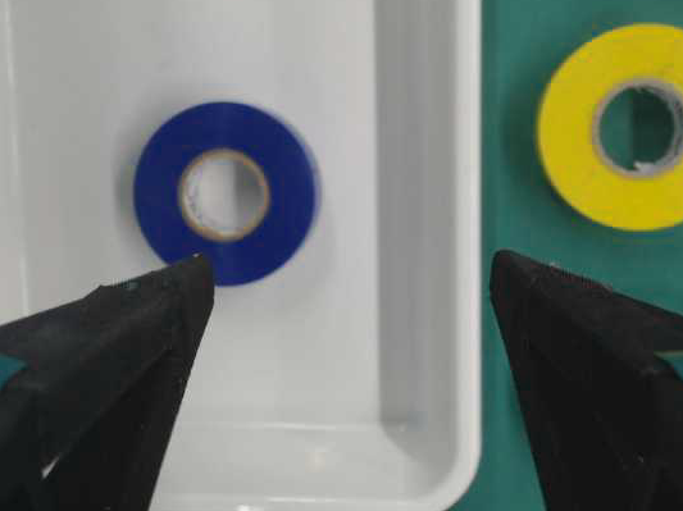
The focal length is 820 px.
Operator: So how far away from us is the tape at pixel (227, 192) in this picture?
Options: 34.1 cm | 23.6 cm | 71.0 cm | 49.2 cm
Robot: 34.1 cm
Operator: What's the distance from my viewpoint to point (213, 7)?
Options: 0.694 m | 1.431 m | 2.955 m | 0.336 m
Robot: 0.336 m
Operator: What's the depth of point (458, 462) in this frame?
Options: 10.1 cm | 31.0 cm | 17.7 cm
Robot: 31.0 cm
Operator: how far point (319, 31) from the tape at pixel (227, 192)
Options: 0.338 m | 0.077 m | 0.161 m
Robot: 0.077 m
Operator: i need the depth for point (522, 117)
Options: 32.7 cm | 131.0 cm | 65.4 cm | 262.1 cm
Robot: 32.7 cm
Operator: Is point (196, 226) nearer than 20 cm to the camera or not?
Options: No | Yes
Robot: No
